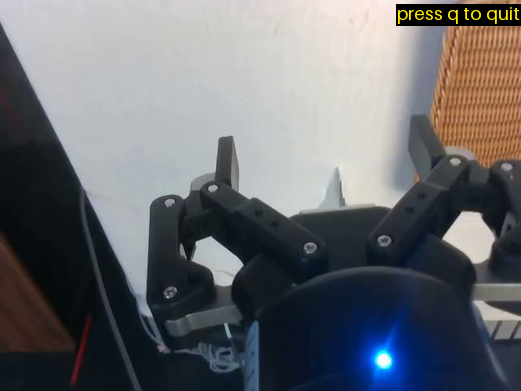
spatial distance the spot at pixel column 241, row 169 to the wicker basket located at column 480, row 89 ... 32 cm.
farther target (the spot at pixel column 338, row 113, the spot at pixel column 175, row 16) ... The spot at pixel column 338, row 113.
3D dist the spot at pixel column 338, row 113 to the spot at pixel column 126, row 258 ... 45 cm.
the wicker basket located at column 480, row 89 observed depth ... 59 cm.
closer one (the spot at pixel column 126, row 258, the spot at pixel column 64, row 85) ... The spot at pixel column 64, row 85.
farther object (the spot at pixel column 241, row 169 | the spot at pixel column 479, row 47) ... The spot at pixel column 241, row 169.
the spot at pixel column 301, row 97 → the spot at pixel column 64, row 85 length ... 29 cm.
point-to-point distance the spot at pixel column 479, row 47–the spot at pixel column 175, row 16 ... 34 cm.
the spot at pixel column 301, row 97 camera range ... 62 cm.
